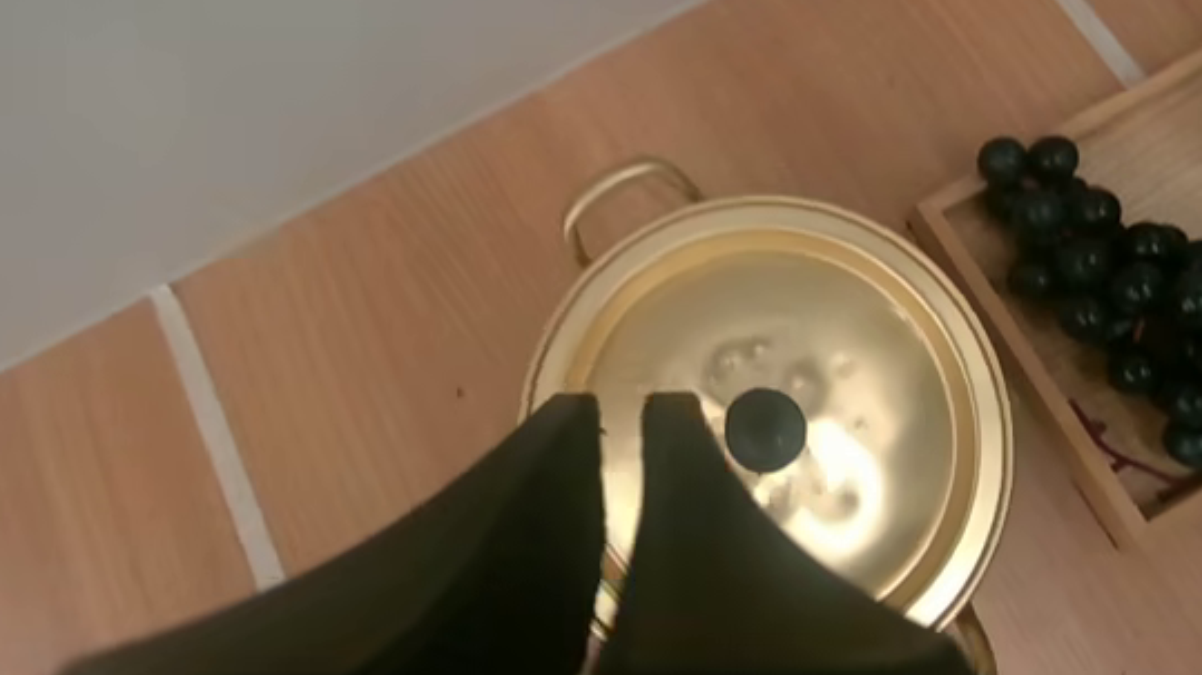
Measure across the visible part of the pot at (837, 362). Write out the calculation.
Actual size ≈ 17.0 cm
Edge pixels: (526, 377), (1012, 450)
Apparent size = √((1012 − 526)² + (450 − 377)²) = 491 px
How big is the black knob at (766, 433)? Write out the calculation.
Actual size ≈ 2.6 cm
Edge pixels: (766, 388), (766, 471)
Apparent size = 471 − 388 = 83 px
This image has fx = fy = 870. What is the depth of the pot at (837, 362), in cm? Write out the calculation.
Depth = focal length × actual size ÷ apparent size = 870 × 17.0 ÷ 491 = 30.1 cm
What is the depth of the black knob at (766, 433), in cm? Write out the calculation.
Depth = focal length × actual size ÷ apparent size = 870 × 2.6 ÷ 83 = 27.3 cm
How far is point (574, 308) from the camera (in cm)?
31.7
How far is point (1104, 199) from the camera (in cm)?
34.8
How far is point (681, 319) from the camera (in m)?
0.317
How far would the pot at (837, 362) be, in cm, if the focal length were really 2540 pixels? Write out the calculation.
Depth = focal length × actual size ÷ apparent size = 2540 × 17.0 ÷ 491 = 87.9 cm
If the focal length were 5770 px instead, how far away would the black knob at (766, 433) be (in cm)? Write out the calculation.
Depth = focal length × actual size ÷ apparent size = 5770 × 2.6 ÷ 83 = 180.7 cm
